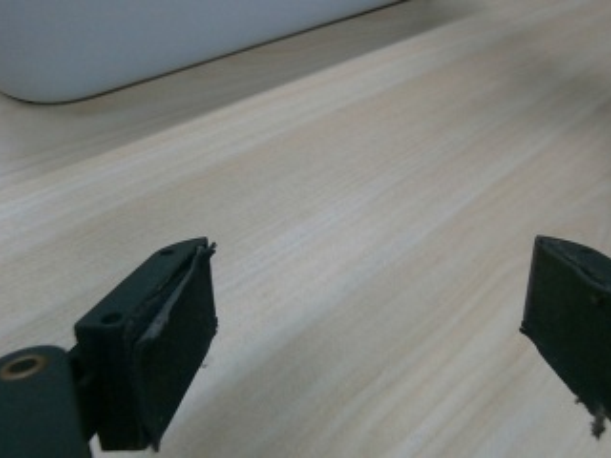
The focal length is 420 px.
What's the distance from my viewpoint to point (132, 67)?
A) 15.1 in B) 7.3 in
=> B)
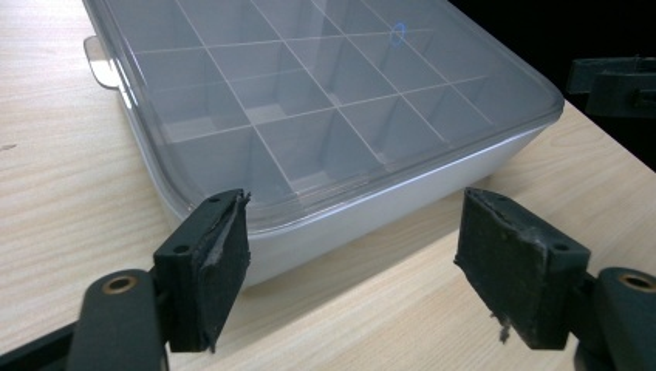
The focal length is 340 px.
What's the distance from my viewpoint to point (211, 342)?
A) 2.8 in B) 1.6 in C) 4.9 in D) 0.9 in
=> A)
